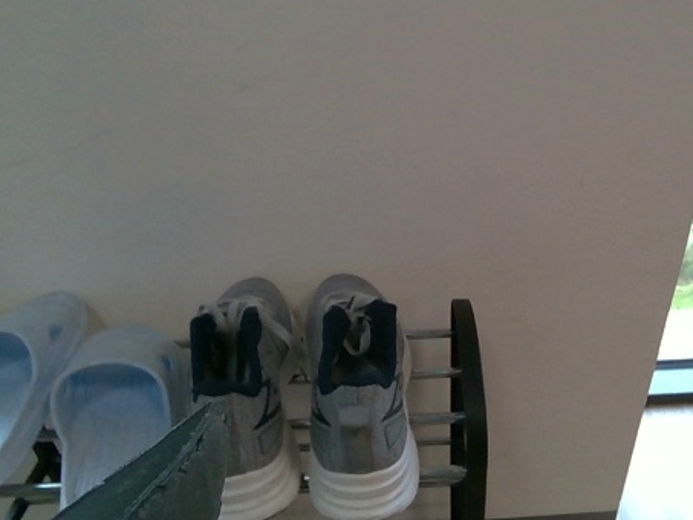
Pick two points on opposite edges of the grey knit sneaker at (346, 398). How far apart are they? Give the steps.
True span ≈ 6.6 cm
Opposite edges: (312, 399), (402, 397)
Apparent span = √((402 - 312)² + (399 - 397)²) = 90 px
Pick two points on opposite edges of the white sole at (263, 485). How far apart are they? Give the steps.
True span ≈ 3.9 cm
Opposite edges: (249, 471), (284, 508)
Apparent span = √((284 - 249)² + (508 - 471)²) = 51 px
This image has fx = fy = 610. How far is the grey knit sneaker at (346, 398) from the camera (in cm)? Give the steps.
Distance = focal length · true span / apparent span = 610 · 6.6 / 90 = 44.7 cm
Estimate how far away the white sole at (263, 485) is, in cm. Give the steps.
Distance = focal length · true span / apparent span = 610 · 3.9 / 51 = 46.6 cm
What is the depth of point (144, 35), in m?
0.487
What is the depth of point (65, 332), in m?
0.540
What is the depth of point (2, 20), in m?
0.473
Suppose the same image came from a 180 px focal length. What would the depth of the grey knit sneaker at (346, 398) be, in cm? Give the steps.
Distance = focal length · true span / apparent span = 180 · 6.6 / 90 = 13.2 cm
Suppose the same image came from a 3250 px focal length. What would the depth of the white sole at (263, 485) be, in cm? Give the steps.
Distance = focal length · true span / apparent span = 3250 · 3.9 / 51 = 248.5 cm
